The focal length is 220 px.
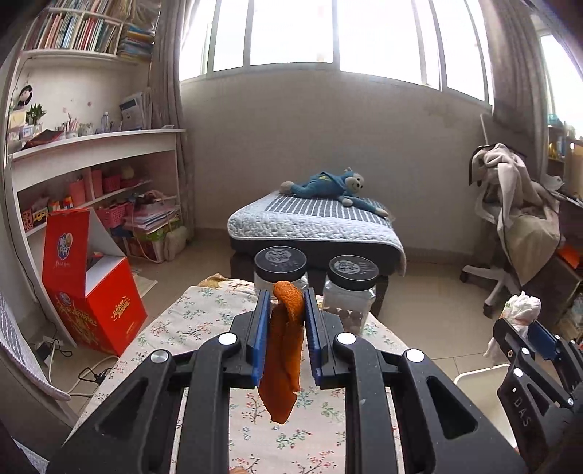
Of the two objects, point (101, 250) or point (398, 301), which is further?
point (398, 301)

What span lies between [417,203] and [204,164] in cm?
127.9

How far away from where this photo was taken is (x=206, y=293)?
0.53 meters

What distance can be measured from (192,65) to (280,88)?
0.66 metres

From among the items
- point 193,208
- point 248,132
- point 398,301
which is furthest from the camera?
point 193,208

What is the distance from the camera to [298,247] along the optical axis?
2.207 ft

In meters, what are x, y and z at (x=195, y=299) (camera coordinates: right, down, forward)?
(-0.228, 0.143, 0.514)

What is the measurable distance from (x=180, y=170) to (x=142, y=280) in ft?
2.21

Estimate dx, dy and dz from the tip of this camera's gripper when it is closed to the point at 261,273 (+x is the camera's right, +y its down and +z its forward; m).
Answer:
(-0.042, 0.018, 0.239)

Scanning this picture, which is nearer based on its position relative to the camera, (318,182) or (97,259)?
(97,259)

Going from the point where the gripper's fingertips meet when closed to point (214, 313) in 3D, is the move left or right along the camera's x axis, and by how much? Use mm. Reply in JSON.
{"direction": "left", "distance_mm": 164}

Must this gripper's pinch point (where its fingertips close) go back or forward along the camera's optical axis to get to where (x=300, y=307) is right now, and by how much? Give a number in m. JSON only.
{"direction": "back", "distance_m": 0.026}

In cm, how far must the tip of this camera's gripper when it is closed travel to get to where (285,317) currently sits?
2.6

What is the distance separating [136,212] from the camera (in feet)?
3.30

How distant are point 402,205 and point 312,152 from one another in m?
0.58

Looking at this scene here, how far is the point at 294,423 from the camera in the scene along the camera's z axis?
25.8 cm

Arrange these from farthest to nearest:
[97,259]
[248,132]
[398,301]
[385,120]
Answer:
1. [248,132]
2. [385,120]
3. [398,301]
4. [97,259]

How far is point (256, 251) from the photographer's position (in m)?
0.73

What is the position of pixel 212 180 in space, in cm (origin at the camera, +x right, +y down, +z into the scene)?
(-45.8, -37.2, 128.9)

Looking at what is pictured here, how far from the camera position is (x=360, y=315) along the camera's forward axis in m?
0.38

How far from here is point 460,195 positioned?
1033 millimetres

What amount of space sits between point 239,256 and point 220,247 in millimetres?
625

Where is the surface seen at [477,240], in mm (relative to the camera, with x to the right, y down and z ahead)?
(1275, -7, 1101)

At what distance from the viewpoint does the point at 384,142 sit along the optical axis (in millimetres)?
1028

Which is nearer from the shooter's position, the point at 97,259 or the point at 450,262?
the point at 97,259

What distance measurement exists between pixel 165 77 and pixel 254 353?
144.5cm

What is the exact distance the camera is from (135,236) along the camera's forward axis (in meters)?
1.08
